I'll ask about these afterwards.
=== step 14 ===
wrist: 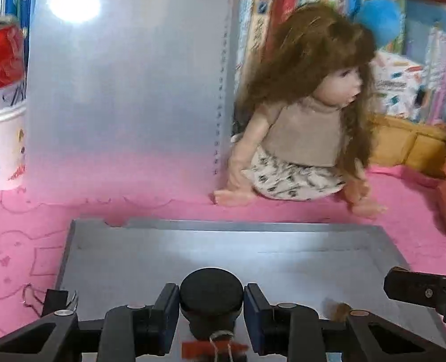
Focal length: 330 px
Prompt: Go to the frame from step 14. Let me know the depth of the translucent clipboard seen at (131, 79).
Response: 12.6 inches

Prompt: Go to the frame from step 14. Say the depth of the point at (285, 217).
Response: 14.0 inches

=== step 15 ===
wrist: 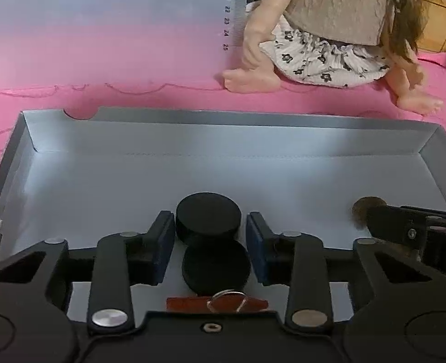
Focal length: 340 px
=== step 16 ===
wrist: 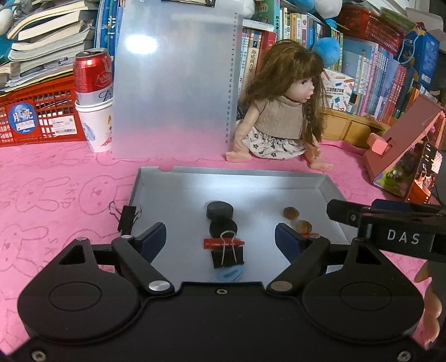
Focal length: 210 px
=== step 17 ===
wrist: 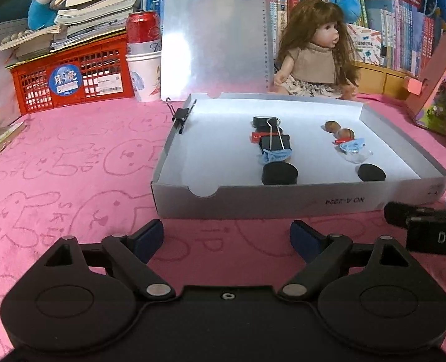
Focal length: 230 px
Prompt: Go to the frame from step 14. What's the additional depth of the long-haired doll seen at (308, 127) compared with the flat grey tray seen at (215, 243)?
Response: 3.4 inches

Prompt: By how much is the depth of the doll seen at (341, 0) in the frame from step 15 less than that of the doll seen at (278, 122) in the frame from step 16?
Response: 4.8 inches

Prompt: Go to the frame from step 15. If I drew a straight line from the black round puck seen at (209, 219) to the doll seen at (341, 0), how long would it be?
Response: 8.6 inches

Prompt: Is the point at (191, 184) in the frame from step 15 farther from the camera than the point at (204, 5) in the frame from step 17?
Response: No

